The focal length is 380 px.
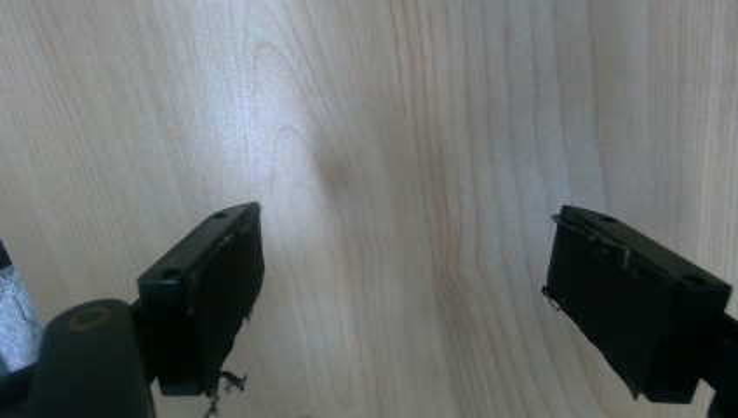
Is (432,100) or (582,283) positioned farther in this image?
(432,100)

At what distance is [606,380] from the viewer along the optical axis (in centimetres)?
16.5

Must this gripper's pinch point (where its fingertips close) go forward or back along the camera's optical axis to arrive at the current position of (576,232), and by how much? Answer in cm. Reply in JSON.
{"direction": "back", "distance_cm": 2.7}

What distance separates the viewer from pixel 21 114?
0.459ft

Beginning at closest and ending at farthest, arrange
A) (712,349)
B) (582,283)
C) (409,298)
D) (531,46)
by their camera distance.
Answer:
1. (712,349)
2. (582,283)
3. (531,46)
4. (409,298)

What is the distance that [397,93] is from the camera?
135mm

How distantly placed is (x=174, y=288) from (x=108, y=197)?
111mm

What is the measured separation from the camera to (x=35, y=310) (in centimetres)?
16.2

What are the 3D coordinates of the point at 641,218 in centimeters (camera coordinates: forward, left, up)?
(14.5, -10.6, -0.4)

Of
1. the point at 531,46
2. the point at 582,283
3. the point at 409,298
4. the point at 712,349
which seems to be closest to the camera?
the point at 712,349

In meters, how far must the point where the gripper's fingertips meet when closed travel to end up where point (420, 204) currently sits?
0.04

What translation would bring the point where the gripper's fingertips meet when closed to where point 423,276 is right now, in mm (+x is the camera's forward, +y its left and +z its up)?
(41, -14, -21)

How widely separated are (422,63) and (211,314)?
105 millimetres

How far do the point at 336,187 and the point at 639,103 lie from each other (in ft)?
0.37

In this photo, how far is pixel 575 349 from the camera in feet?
0.53

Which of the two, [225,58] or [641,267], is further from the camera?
[225,58]

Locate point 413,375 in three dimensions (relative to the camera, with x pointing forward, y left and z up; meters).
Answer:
(0.167, -0.020, -0.074)

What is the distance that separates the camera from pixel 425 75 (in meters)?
0.13

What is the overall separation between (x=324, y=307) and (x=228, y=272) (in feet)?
0.28

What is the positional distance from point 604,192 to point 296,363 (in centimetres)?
14.4

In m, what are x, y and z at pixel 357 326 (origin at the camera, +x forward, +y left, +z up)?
(0.161, 0.005, -0.050)

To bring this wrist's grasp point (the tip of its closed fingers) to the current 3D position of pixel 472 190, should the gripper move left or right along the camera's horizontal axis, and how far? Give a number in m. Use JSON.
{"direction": "right", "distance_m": 0.031}

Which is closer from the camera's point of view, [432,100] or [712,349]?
[712,349]

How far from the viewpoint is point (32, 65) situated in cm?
13.5

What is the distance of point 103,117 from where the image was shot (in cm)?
13.9

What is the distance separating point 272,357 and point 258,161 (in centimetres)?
8.7

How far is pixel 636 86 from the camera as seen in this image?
132 mm
